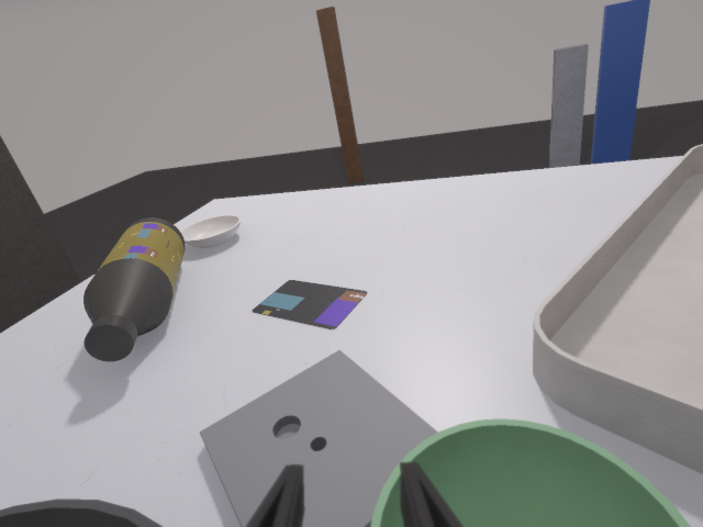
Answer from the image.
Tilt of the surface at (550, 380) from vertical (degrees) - 0°
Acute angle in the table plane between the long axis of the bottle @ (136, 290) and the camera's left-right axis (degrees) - 74°
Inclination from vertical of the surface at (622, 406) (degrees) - 0°
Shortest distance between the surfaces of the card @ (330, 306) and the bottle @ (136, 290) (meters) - 0.068 metres
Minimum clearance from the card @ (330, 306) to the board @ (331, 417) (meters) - 0.038 metres
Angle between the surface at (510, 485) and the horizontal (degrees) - 50°
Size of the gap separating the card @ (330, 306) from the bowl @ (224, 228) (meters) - 0.143 metres
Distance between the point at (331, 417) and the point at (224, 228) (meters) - 0.378 metres
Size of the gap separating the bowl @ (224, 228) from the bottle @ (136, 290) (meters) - 0.018 metres
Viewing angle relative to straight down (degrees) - 63°
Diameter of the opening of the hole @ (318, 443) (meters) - 0.008 metres
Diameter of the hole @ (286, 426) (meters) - 0.015 metres
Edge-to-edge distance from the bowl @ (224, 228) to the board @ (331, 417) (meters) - 0.274 metres
